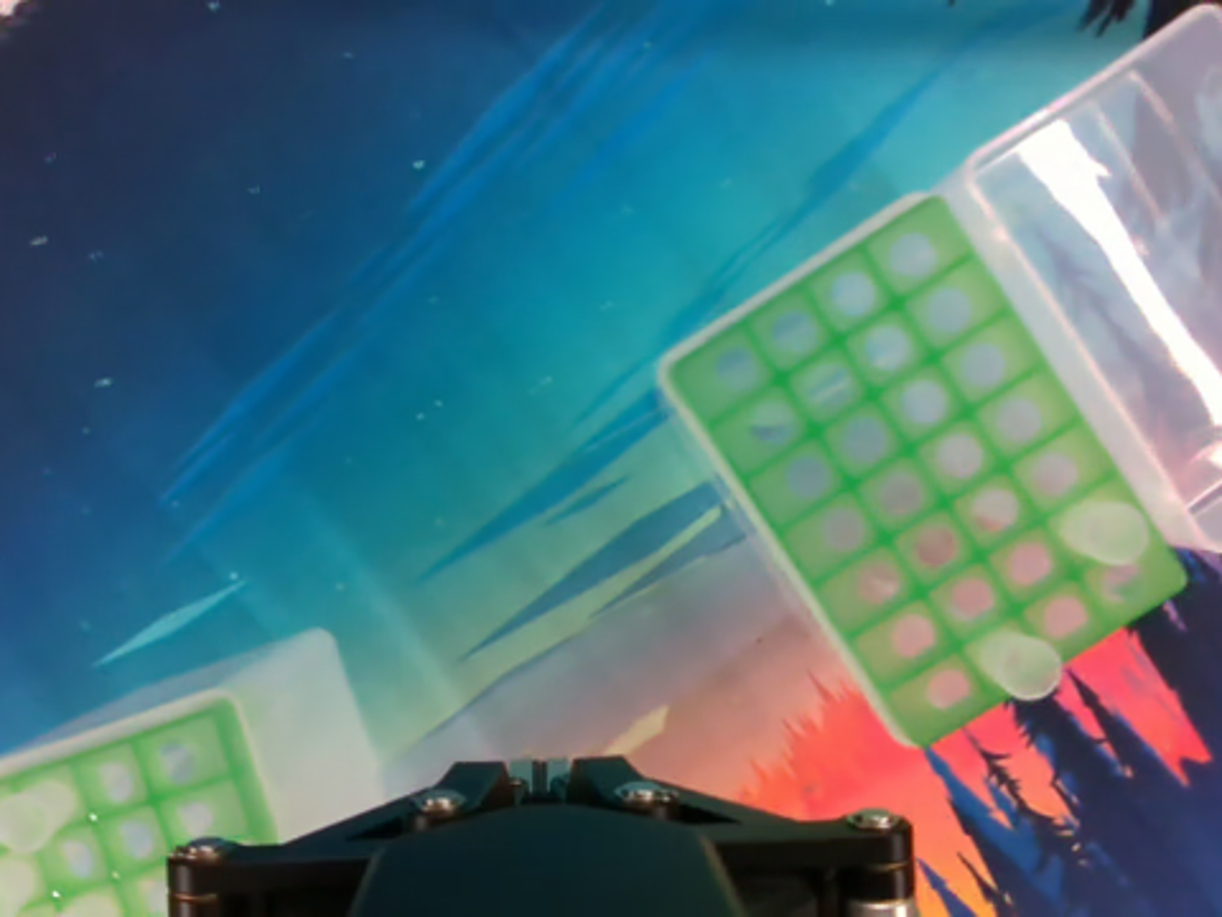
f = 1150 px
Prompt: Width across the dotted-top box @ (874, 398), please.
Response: ~84 millimeters

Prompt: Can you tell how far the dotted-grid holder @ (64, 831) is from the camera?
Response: ~313 millimeters

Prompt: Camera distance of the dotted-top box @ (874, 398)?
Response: ~300 millimeters

